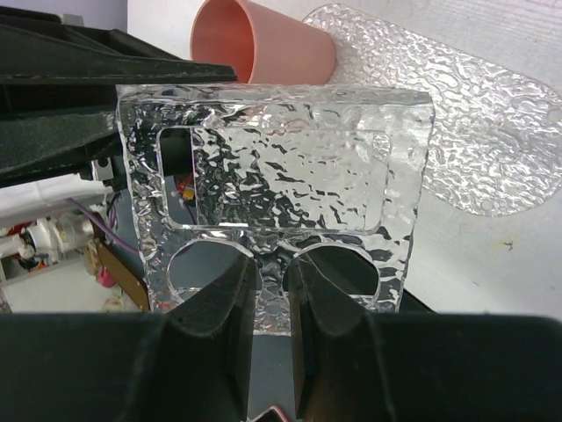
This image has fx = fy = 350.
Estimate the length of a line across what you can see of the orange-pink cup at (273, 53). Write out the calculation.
True span ≈ 14.3 cm
Edge pixels: (195, 21), (330, 76)
Span in the image = √((330 - 195)² + (76 - 21)²) = 146 px
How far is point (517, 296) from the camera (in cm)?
30.3
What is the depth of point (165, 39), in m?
0.558
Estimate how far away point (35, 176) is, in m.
0.160
